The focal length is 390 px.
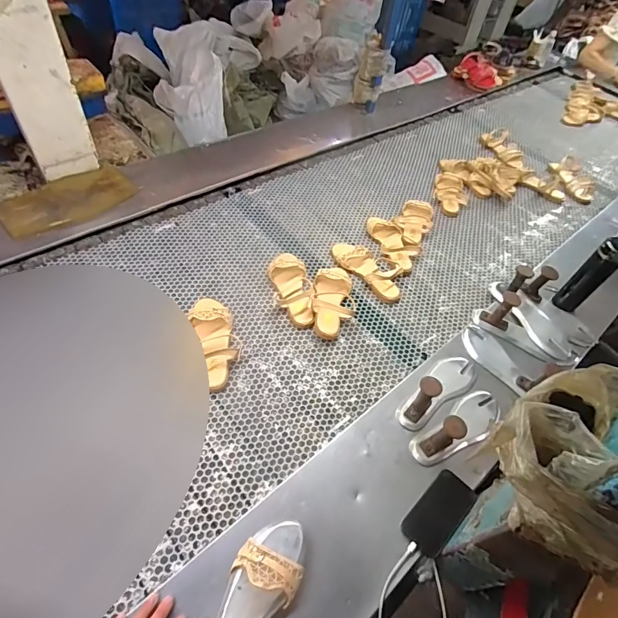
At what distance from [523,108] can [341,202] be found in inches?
54.37

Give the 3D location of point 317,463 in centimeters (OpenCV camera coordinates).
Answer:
(1.5, 28.8, 73.3)

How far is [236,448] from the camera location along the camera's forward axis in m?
0.770

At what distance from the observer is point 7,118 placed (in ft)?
3.972

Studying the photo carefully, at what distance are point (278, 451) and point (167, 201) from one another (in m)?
0.833

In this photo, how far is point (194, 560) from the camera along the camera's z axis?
0.631 m

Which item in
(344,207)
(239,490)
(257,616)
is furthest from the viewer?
(344,207)

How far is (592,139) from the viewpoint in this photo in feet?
6.067

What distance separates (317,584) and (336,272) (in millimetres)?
692

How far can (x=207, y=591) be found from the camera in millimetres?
603

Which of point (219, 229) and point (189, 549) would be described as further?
point (219, 229)

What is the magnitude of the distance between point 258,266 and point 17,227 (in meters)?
0.638

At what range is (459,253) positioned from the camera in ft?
4.035

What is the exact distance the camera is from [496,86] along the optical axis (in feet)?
6.547

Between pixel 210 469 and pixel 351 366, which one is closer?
pixel 210 469

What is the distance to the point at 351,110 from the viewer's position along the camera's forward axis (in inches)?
66.87

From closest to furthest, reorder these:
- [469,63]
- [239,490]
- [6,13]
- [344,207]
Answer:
[239,490] < [6,13] < [344,207] < [469,63]

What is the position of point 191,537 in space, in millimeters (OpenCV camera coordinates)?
(-199, 386, 663)

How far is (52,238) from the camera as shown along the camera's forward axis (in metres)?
1.037

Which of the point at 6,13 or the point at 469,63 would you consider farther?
the point at 469,63

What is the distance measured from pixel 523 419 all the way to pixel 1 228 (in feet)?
4.133

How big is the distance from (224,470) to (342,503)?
22.6 cm

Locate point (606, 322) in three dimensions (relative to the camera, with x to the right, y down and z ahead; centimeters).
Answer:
(80.5, 3.6, 106.2)
